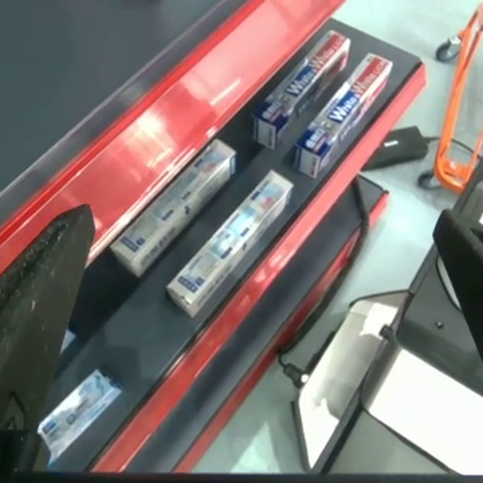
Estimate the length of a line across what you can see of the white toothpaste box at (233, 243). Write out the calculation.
True size ≈ 5.0 cm
Edges: (217, 229), (245, 253)
Size in pixels = √((245 − 217)² + (253 − 229)²) = 37 px
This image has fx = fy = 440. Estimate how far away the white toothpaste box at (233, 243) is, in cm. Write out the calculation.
Distance = focal length × true size / size in pixels = 440 × 5.0 / 37 = 59.5 cm
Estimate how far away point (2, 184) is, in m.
0.181
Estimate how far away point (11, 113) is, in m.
0.200
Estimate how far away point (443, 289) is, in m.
0.342
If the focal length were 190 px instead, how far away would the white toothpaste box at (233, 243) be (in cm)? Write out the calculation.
Distance = focal length × true size / size in pixels = 190 × 5.0 / 37 = 25.7 cm
